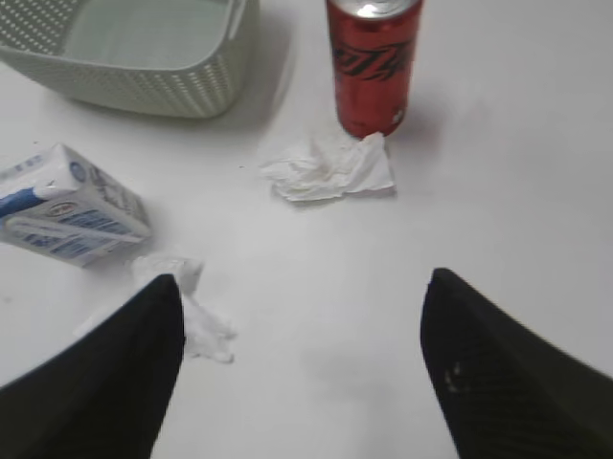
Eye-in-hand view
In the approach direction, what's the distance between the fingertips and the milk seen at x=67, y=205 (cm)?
17 cm

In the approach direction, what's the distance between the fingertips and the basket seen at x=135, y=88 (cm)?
25 cm

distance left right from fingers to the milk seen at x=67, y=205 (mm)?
142 mm to the left

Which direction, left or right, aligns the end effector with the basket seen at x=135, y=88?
Left

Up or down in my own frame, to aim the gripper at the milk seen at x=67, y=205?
Down

